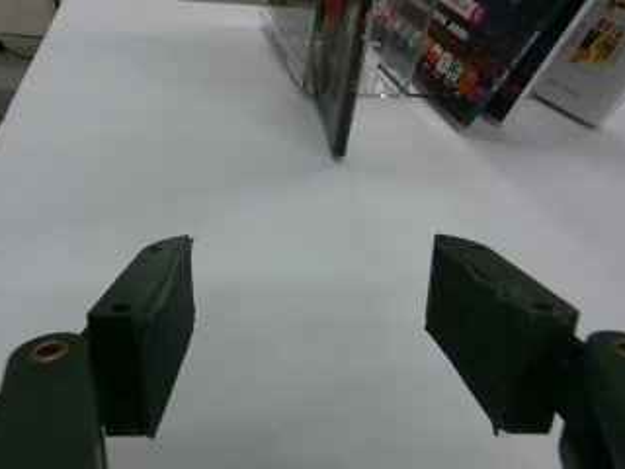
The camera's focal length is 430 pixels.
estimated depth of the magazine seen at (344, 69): 0.224 m
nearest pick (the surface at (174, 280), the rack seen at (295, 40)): the surface at (174, 280)
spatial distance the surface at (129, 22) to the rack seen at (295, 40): 0.154 m
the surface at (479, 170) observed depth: 0.268 m
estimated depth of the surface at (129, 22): 0.348 m
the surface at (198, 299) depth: 0.162 m
